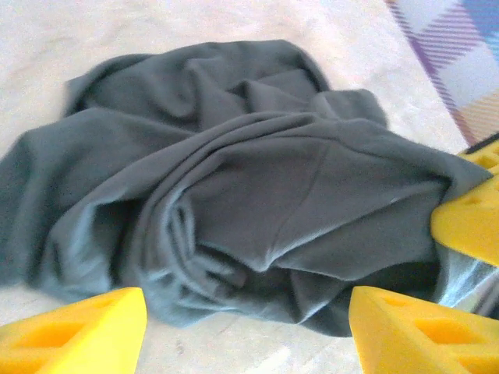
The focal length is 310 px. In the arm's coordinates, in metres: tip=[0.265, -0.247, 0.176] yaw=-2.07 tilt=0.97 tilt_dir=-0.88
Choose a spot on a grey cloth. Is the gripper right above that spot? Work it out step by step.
Grey cloth: at (205, 175)
Spot straight below the gripper: (152, 314)
Gap right in the picture ≈ 0.003 m
Gap up in the picture ≈ 0.065 m
Picture right, in the arm's axes = (cos(yaw), sin(yaw)) = (cos(-2.07), sin(-2.07)) = (-0.479, -0.878)
Picture up, in the arm's axes = (-sin(yaw), cos(yaw)) = (0.878, -0.479)
Move = gap right × picture right + gap up × picture up = 0.003 × (-0.479, -0.878) + 0.065 × (0.878, -0.479) = (0.056, -0.034) m
Target = tip + move = (0.265, -0.247) + (0.056, -0.034) = (0.321, -0.281) m
Distance to move = √(0.056² + (-0.034)²) = 0.066 m
Lined up (within 0.02 m)? 0.066 ≥ 0.02, so no
